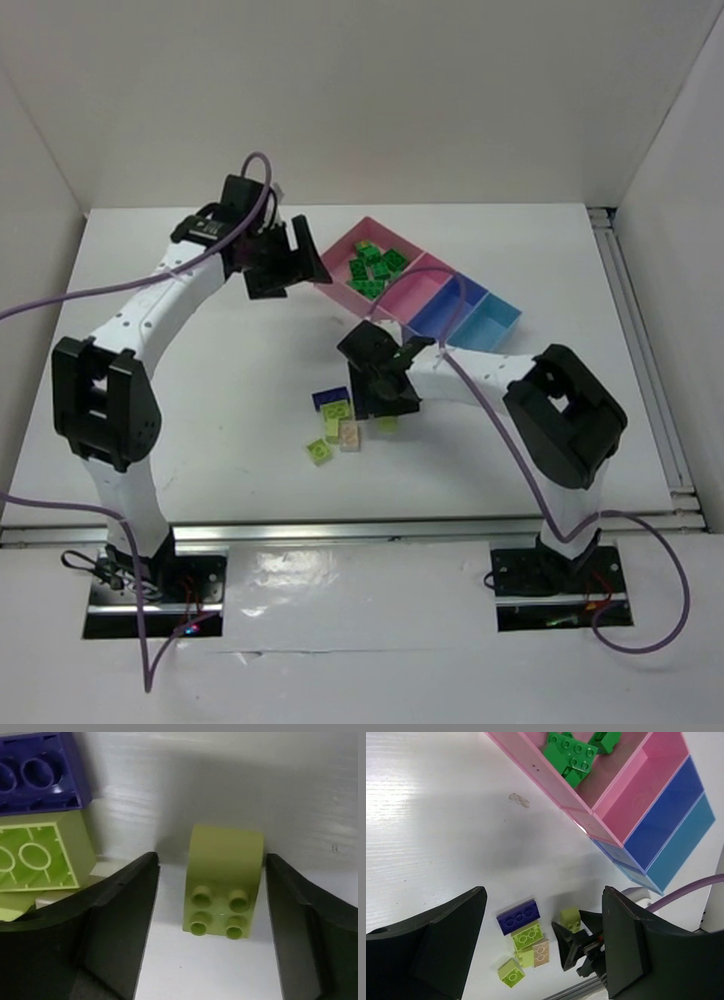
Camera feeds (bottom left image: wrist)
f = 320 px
What gripper opening do I need for the yellow-green brick @ (224, 879)? No need to be exact. -> 3 cm.
Could you tell me how long the yellow-green brick @ (224, 879) is in the real world? No need to be exact. -> 5 cm.
How far away does the yellow-green brick @ (224, 879) sit from the point where this was shot? No need to be exact. -> 13 cm.
